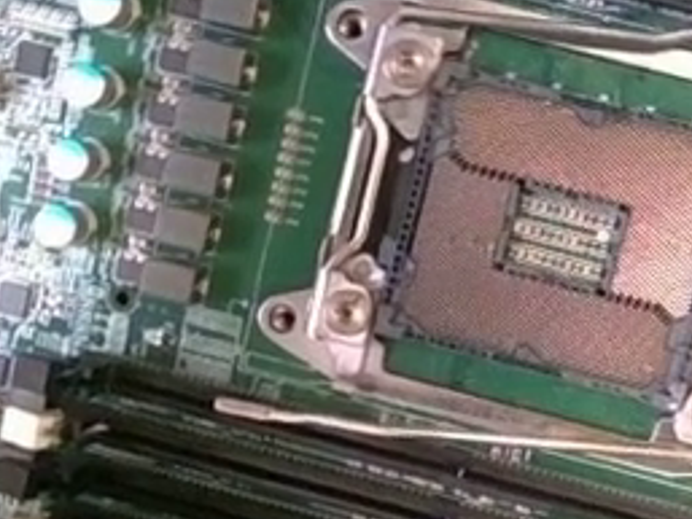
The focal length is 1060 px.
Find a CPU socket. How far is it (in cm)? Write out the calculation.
Location: (556, 227)
Opposite edges: (530, 363), (591, 106)
Apparent size = √((591 − 530)² + (363 − 106)²) = 264 px
Physical size ≈ 4.8 cm
Distance from the camera = focal length × physical size / apparent size = 1060 × 4.8 / 264 = 19.3 cm
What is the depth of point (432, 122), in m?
0.193
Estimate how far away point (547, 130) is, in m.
0.192
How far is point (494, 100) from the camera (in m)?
0.193
